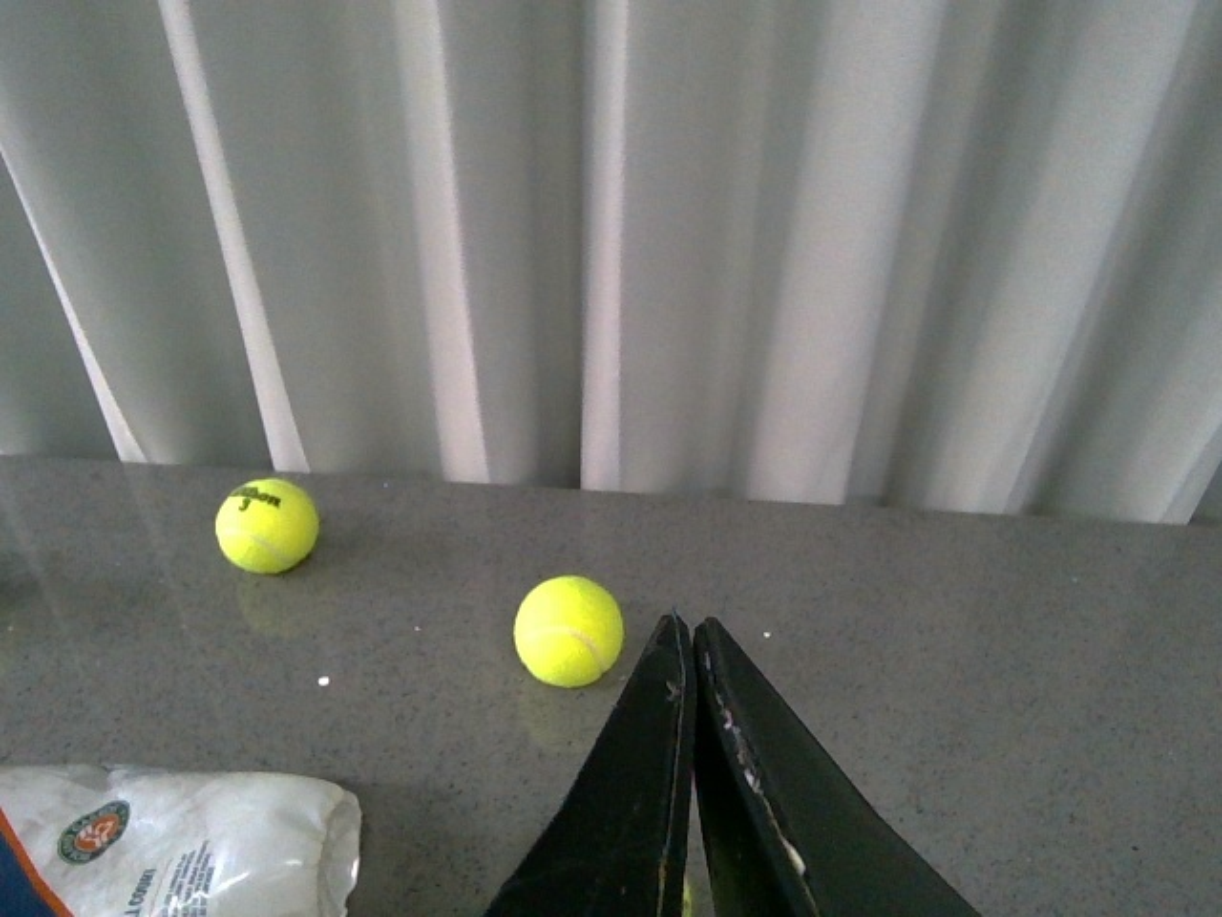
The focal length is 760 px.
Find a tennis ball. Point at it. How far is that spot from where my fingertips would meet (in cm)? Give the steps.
Where the fingertips would meet: pixel (671, 638), depth ≈ 10.0 cm
Tennis ball: pixel (569, 621), depth ≈ 44.8 cm
Ahead = object depth - fingertip depth = 44.8 - 10.0 = 34.8 cm
Right of the fingertips ≈ -3.3 cm
Down from the fingertips ≈ 6.8 cm
Distance = √(ahead² + right² + down²) = √(34.8² + (-3.3)² + 6.8²) = 35.6 cm
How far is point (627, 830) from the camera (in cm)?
6.4
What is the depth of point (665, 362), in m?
0.62
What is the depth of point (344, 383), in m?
0.65
